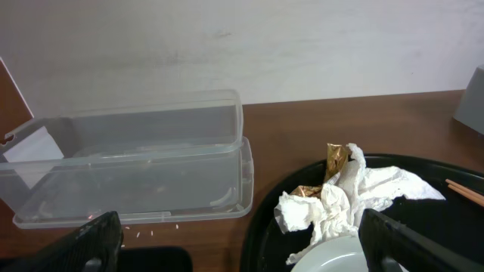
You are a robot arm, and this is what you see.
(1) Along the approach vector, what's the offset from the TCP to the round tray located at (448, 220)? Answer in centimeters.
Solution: It's 14.0 cm.
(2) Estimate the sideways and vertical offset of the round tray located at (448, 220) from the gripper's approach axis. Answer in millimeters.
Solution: Go 239 mm right and 139 mm down.
